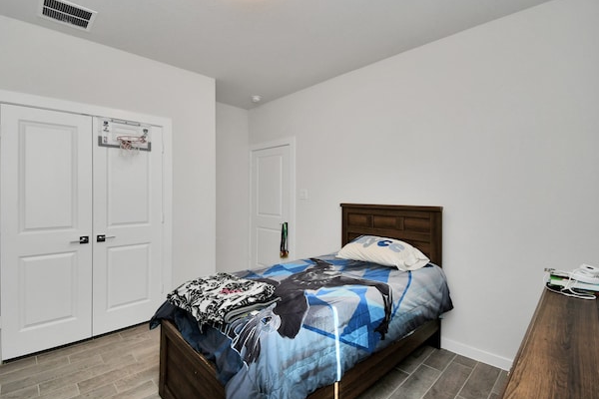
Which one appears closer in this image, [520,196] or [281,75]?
[520,196]

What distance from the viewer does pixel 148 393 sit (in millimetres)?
1925

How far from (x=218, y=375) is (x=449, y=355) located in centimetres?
204

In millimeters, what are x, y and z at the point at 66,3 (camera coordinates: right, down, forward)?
(-1701, -1432, 2051)

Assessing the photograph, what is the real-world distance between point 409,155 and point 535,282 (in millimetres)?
1373

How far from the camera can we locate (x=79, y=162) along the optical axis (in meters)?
2.54

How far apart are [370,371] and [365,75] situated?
2.72 metres

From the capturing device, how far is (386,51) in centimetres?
275

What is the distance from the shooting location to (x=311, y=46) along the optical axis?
2.63m

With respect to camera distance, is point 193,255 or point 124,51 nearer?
point 124,51

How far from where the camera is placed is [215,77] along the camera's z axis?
10.9ft

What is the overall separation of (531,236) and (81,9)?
3733 millimetres

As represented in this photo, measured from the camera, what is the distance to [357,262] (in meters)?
2.60

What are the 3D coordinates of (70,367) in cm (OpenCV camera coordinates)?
(-176, 129, 221)

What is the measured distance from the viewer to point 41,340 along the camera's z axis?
2.40 meters

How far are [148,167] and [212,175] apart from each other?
694 mm

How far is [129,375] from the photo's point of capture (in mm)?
2119

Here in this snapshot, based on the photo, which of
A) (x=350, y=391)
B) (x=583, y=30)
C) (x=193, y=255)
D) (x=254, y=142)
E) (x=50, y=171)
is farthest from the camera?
(x=254, y=142)

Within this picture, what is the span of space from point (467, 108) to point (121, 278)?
351 centimetres

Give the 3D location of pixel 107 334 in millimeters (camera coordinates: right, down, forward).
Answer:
(-1821, 1279, 2730)

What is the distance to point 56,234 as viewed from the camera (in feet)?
8.04

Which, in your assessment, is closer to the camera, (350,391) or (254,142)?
(350,391)

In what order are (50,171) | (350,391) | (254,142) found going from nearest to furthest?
1. (350,391)
2. (50,171)
3. (254,142)
